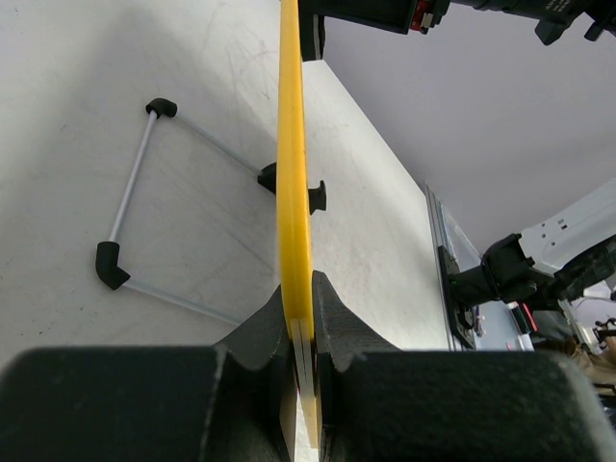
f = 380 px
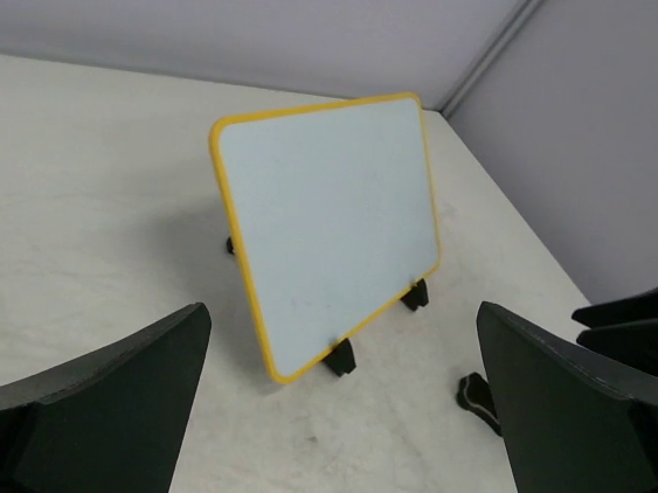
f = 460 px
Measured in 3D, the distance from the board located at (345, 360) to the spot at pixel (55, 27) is 46.6 centimetres.
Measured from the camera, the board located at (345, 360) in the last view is 39.0 centimetres away.
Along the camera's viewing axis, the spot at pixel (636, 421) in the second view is 6.1 centimetres out.
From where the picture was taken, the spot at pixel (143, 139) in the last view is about 48.3 centimetres away.
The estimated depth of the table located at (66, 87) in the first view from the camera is 21.1 centimetres.
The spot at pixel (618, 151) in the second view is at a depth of 73.0 centimetres.
